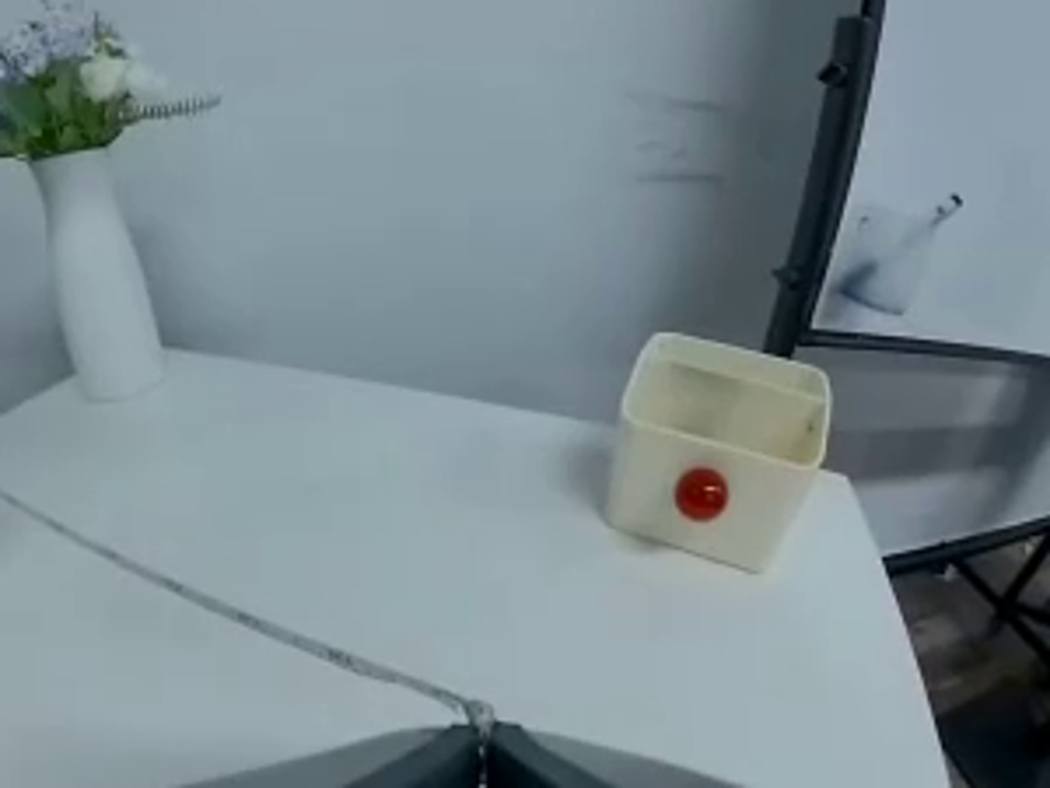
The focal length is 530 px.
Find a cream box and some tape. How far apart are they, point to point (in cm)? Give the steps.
Cream box: pixel (715, 453), depth ≈ 28.5 cm
Tape: pixel (201, 597), depth ≈ 27.6 cm
Difference across the image ≈ 30.5 cm
Depth difference = 28.5 - 27.6 = 0.9 cm
Distance = √(difference across the image² + depth difference²) = √(30.5² + 0.9²) = 30.5 cm
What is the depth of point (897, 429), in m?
1.062
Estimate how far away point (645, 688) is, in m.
0.249
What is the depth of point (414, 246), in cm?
69.0
